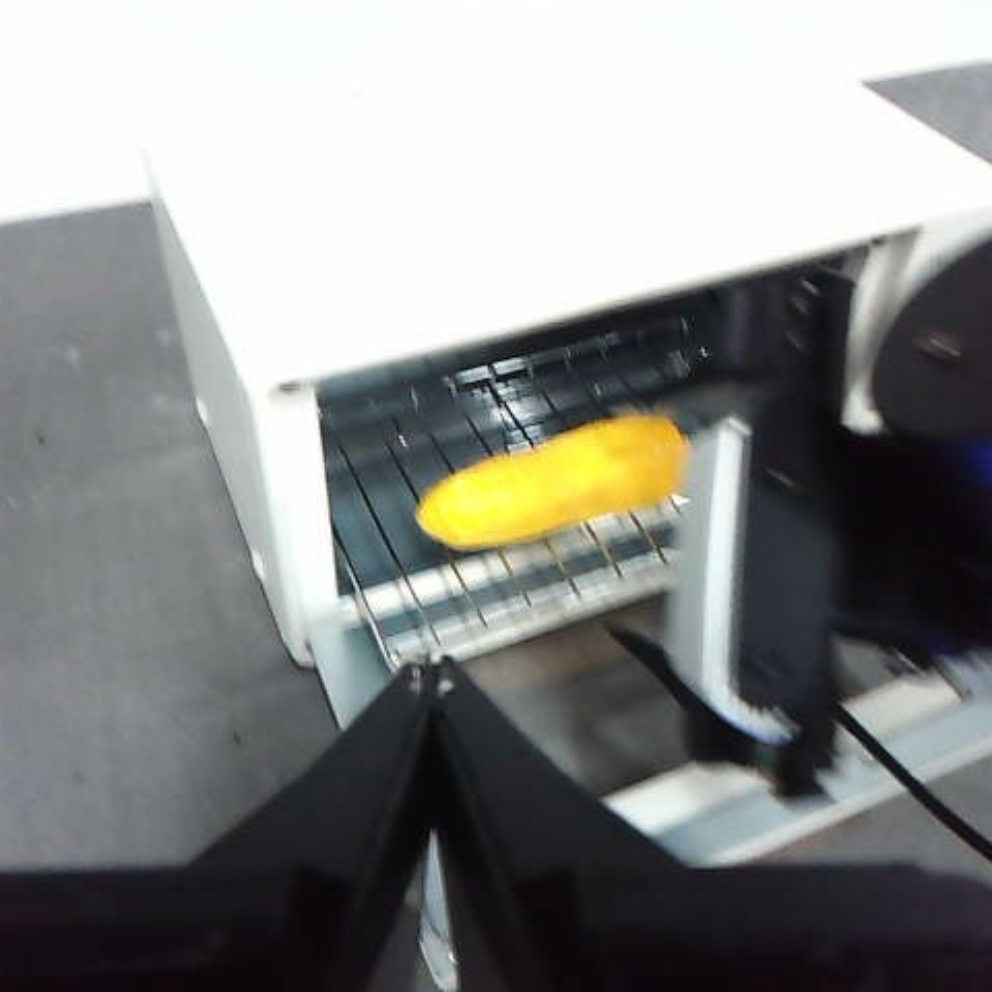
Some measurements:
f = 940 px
### Is the gripper currently to the right of the corn near 552,480, so that it must move left? (yes/no)
no

### Camera view: the oven near 540,184 left or right of the gripper?
right

### Please estimate how far the corn near 552,480 lies ahead of the gripper tips along its pointing axis. Report lengths in inches. Digits only.
11.5

### up or down, end-effector frame, gripper line to the oven near 540,184, how far
Report lengths in inches.
2.2 up

### How far in front of the end effector tip, along its axis, is the oven near 540,184 (inches)? Digits only.
12.6

